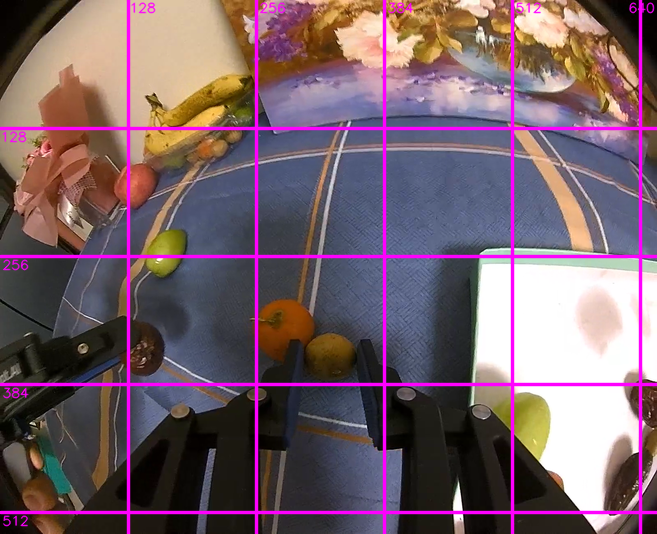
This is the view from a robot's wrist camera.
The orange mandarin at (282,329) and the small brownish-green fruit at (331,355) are thirty millimetres apart.
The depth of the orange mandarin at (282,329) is one hundred thirty-one millimetres.
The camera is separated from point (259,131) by three hundred two millimetres.
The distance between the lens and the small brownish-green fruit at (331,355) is one hundred twenty millimetres.
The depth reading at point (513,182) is one hundred fifty-two millimetres.
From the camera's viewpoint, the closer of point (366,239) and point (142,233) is point (366,239).
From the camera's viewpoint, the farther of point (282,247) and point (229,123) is point (229,123).
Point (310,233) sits one hundred eighty-five millimetres from the camera.
